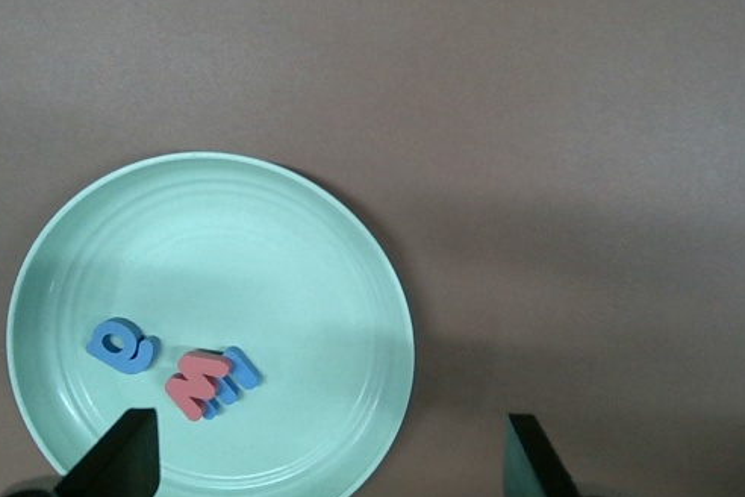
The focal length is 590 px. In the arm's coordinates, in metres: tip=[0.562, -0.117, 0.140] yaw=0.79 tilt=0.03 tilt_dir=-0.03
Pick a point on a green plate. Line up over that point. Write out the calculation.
Green plate: pixel (336, 290)
Going straight down, the gripper lands at: (345, 311)
Error right in the picture ≈ -0.004 m
Error up in the picture ≈ 0.011 m
Picture right, in the arm's axes = (cos(yaw), sin(yaw)) = (cos(0.79), sin(0.79)) = (0.704, 0.710)
Picture up, in the arm's axes = (-sin(yaw), cos(yaw)) = (-0.710, 0.704)
Move = error right · picture right + error up · picture up = -0.004 · (0.704, 0.710) + 0.011 · (-0.710, 0.704) = (-0.011, 0.005) m
Target = tip + move = (0.562, -0.117) + (-0.011, 0.005) = (0.551, -0.112) m
Distance to move = √((-0.011)² + 0.005²) = 0.012 m
Lined up before moving (within 0.02 m)? 0.012 < 0.02, so yes
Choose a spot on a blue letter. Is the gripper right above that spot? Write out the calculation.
Blue letter: pixel (238, 373)
Going straight down, the gripper lands at: (345, 311)
Error right in the picture ≈ -0.056 m
Error up in the picture ≈ -0.030 m
Picture right, in the arm's axes = (cos(yaw), sin(yaw)) = (cos(0.79), sin(0.79)) = (0.704, 0.710)
Picture up, in the arm's axes = (-sin(yaw), cos(yaw)) = (-0.710, 0.704)
Move = error right · picture right + error up · picture up = -0.056 · (0.704, 0.710) + (-0.030) · (-0.710, 0.704) = (-0.018, -0.061) m
Target = tip + move = (0.562, -0.117) + (-0.018, -0.061) = (0.544, -0.178) m
Distance to move = √((-0.018)² + (-0.061)²) = 0.064 m
Lined up (within 0.02 m)? 0.064 ≥ 0.02, so no
